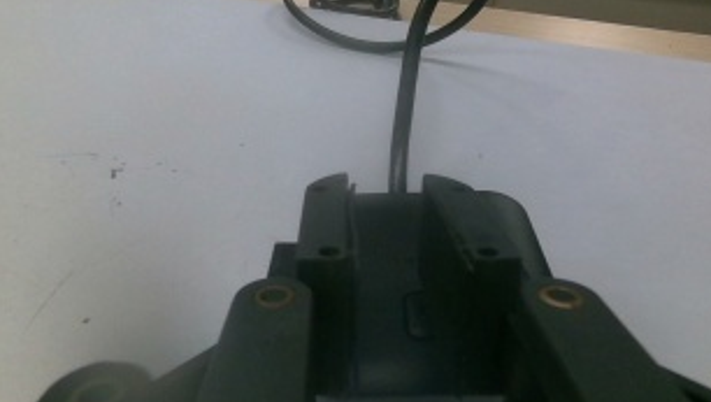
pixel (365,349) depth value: 0.09 metres
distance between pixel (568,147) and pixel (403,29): 0.16 metres
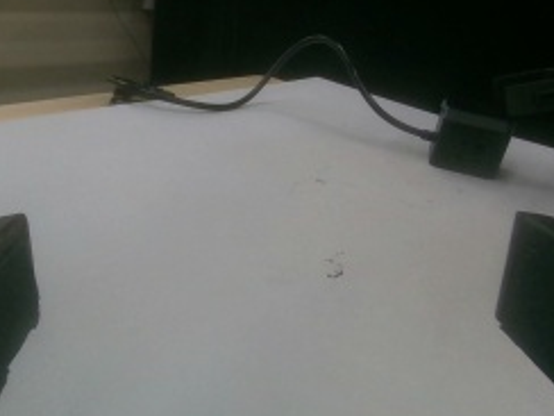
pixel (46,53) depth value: 1.49 metres
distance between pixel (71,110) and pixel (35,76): 1.20 metres
